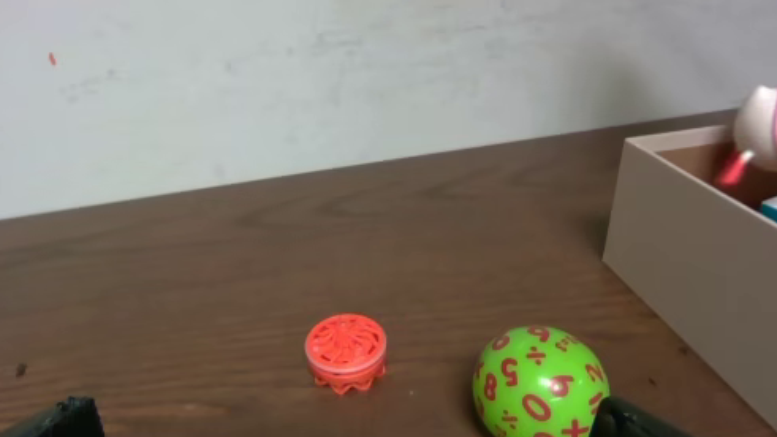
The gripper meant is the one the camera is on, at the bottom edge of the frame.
What lateral offset separates the orange disc from the gripper's fingertips? Report lengths in centimeters.
=> 0.5 cm right.
does the gripper need to shift right to line up with the ball
(a) Yes
(b) No
=> a
Tell me how much farther the gripper must advance to line up with the ball.
(a) 11.2 cm
(b) 20.2 cm
=> a
